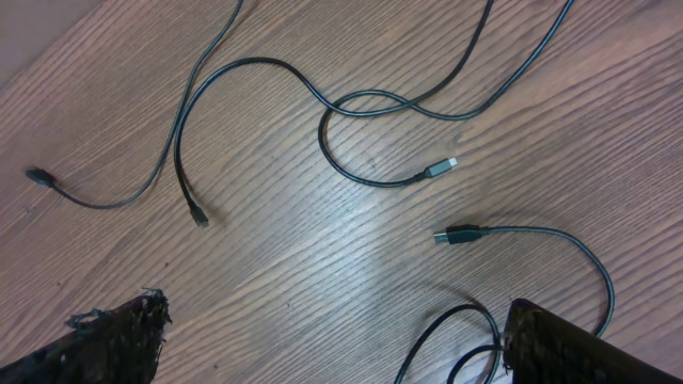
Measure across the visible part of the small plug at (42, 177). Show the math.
Actual span ≈ 3.6 cm
Edge pixels: (26, 169), (53, 183)
Span in pixels = √((53 − 26)² + (183 − 169)²) = 30 px
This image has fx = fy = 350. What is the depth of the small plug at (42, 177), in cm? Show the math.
Depth = focal length × actual span ÷ span in pixels = 350 × 3.6 ÷ 30 = 42.0 cm
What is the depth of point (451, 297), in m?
0.322
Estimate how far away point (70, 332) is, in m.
0.393
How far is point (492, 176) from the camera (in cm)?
32.1
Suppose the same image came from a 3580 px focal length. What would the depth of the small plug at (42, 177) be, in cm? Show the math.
Depth = focal length × actual span ÷ span in pixels = 3580 × 3.6 ÷ 30 = 429.6 cm
